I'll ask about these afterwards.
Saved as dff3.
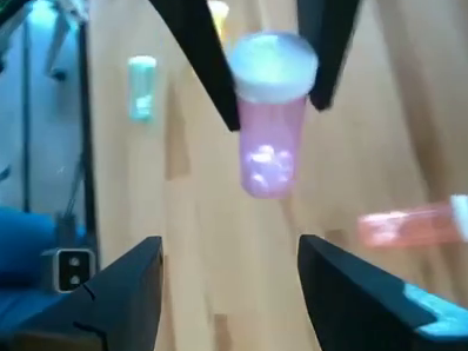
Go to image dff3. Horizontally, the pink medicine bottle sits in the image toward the right.
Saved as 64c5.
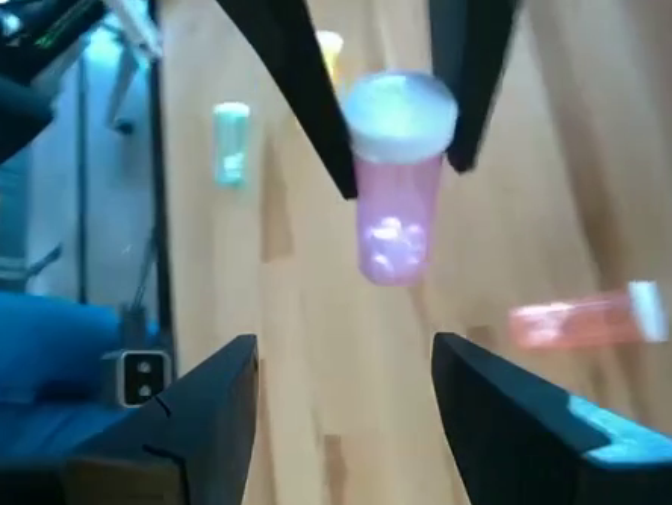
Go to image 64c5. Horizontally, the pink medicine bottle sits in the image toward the right.
